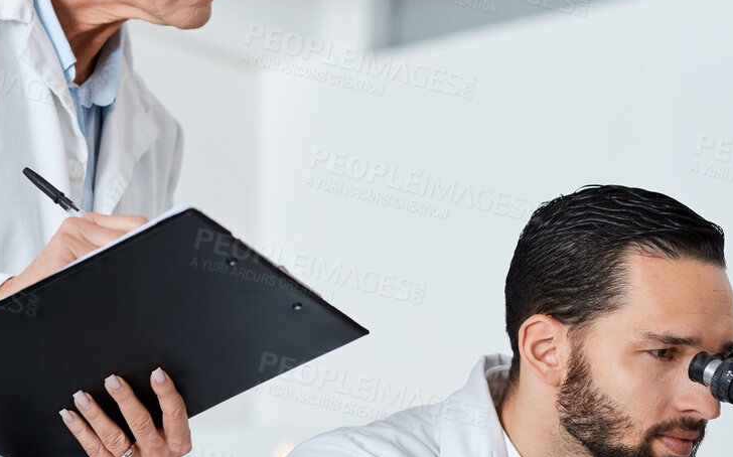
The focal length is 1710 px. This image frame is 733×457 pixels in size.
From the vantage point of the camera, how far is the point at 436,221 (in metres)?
4.16

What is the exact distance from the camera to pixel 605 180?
382 cm

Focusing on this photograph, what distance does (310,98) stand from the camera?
4.48 metres

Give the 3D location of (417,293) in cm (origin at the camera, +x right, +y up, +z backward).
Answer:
(12, -16, -416)

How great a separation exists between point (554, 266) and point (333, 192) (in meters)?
2.53

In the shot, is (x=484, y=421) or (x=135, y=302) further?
(x=484, y=421)

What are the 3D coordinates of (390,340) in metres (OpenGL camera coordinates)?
(0.06, -0.28, -4.20)

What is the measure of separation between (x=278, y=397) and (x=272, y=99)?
81cm

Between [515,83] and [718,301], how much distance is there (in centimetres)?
234

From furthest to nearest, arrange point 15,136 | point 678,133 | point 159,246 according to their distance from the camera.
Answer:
point 678,133 → point 15,136 → point 159,246

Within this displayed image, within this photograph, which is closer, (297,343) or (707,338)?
(297,343)

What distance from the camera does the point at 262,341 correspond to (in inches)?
58.4

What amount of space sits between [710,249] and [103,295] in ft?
2.40

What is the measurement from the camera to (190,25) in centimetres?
181

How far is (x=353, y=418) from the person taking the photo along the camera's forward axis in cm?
426

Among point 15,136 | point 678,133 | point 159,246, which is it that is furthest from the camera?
point 678,133

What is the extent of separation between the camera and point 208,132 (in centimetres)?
439

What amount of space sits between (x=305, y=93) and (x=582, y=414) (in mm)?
2815

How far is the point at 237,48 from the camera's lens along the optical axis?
447 cm

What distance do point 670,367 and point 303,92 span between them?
283 cm

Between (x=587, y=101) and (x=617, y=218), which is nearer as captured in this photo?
(x=617, y=218)

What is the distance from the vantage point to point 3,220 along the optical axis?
1.63m

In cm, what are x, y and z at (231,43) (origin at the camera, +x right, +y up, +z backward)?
(-35, 48, -444)
